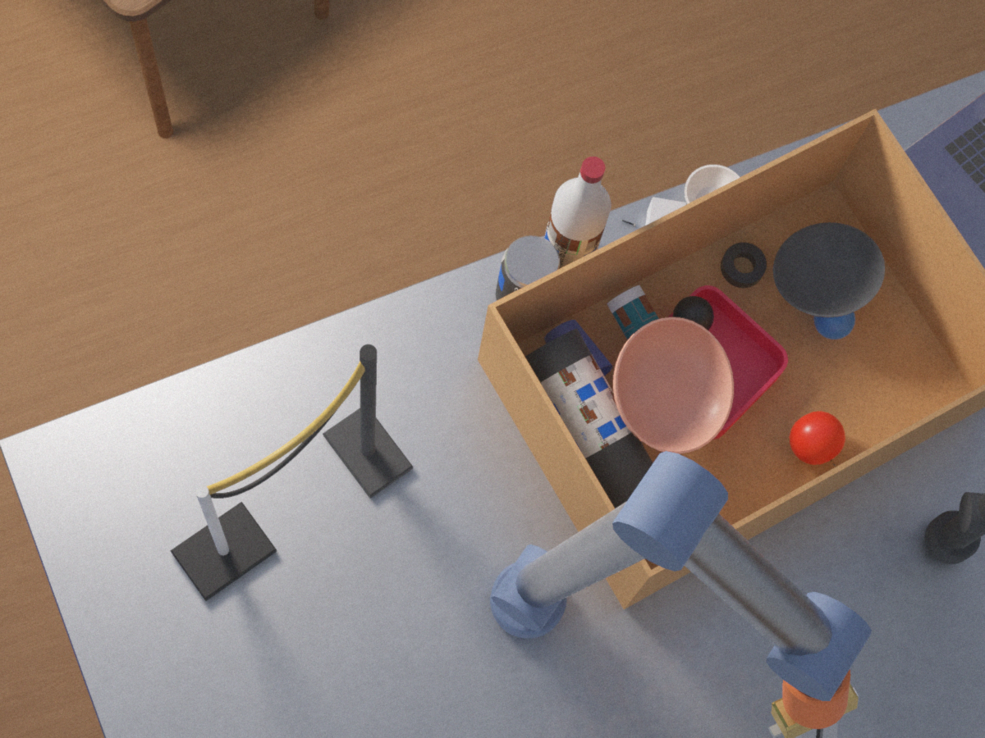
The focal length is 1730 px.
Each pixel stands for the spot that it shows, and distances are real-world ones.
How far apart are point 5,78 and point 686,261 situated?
1.437m

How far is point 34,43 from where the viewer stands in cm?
322.2

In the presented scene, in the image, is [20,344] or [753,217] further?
[20,344]

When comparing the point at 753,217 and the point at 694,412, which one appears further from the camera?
the point at 753,217

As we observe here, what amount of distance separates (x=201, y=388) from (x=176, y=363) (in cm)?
70.1

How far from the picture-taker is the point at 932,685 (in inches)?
90.83

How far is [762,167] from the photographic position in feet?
7.495

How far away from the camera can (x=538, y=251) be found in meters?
2.318

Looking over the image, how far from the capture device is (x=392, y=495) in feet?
7.666

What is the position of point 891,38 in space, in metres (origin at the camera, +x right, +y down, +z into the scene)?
(0.774, -0.643, 3.353)

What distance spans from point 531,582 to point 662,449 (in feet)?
0.930

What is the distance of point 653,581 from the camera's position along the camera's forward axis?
7.157 ft

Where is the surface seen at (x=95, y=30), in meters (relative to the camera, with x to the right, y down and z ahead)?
(-0.744, -0.635, 3.239)

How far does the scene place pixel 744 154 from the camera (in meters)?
3.252

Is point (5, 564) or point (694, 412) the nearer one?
point (694, 412)

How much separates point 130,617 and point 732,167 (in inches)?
41.96

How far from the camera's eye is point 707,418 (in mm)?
2313
